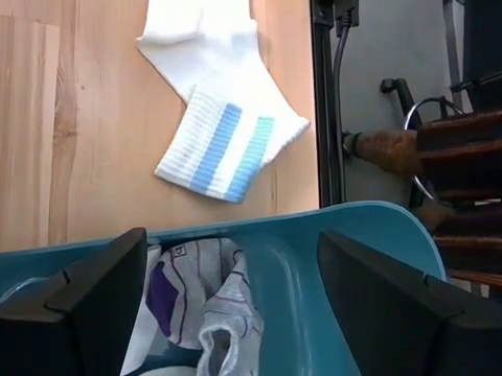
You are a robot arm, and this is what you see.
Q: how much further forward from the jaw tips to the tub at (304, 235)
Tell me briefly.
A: Roughly 13.5 centimeters ahead of the tips.
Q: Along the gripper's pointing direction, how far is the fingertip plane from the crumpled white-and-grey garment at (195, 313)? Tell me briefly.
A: I'd say 9.9 centimeters.
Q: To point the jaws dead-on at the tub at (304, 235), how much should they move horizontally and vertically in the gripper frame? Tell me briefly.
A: Move 6.8 centimeters to the right and 6.5 centimeters down.
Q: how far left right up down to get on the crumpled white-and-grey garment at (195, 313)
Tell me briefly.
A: About 1.6 centimeters to the left and 10.9 centimeters down.
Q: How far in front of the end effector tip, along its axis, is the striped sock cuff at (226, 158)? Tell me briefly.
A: Roughly 17.0 centimeters ahead of the tips.
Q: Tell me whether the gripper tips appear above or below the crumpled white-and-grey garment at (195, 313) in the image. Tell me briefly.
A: The gripper tips appear above the crumpled white-and-grey garment at (195, 313) in the image.
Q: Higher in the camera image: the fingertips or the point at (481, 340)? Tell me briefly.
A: In the camera image, the fingertips appear higher than the point at (481, 340).
